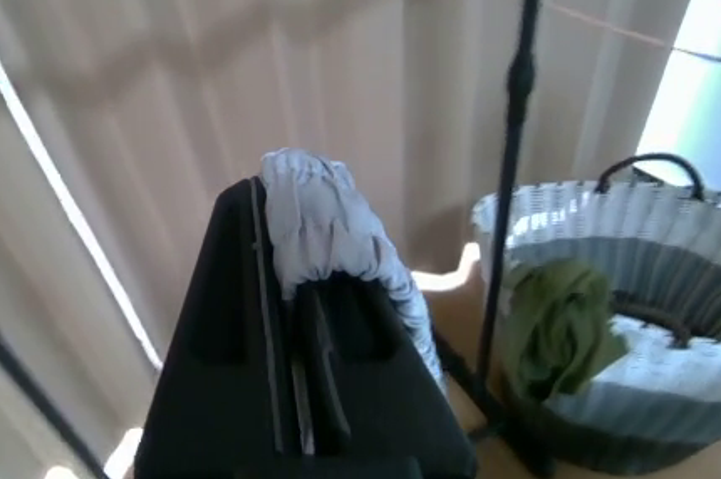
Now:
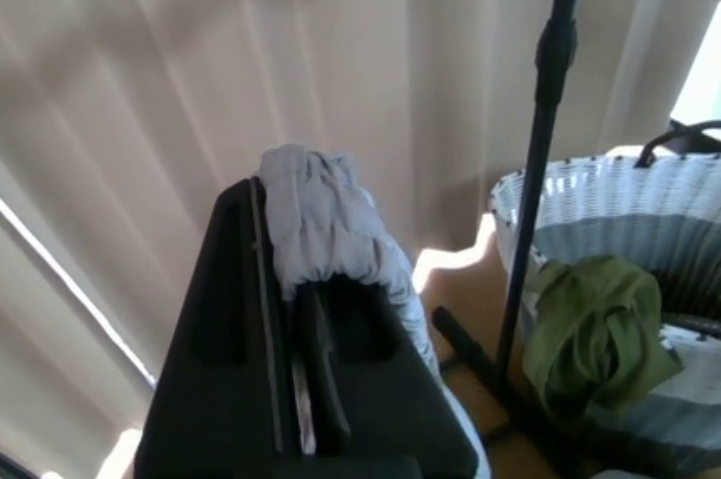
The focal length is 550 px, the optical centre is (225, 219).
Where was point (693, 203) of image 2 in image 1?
[644, 227]
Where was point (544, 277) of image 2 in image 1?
[516, 275]
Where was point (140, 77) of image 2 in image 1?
[182, 89]
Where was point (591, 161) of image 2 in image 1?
[557, 186]
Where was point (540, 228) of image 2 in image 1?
[515, 246]
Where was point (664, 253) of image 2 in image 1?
[624, 272]
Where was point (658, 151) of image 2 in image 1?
[613, 179]
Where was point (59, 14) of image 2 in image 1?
[126, 31]
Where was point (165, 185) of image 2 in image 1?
[194, 184]
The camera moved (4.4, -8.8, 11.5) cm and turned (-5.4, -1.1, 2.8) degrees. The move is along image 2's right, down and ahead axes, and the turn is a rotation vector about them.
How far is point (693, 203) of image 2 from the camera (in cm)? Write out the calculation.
Same point in image 1: (644, 227)
Lens distortion: too large to triangulate
Depth by eye ≈ 82.1 cm
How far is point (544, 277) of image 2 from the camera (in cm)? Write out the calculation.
Same point in image 1: (516, 275)
Lens distortion: small
Without the rotation = (516, 275) rotated by (5.4, 1.1, -2.8) degrees = (530, 209)
Parallax in y = 209 − 277 = -68 px
Pixels from centre = 209 − 219 = -10 px
Depth = (focal length × move down − pixels from centre × move ahead) ÷ parallax = (550 × (-8.8) − (-10) × 11.5) ÷ (-68) = (-4840 − (-115)) ÷ (-68) = -4725 ÷ (-68) = 69.5 cm
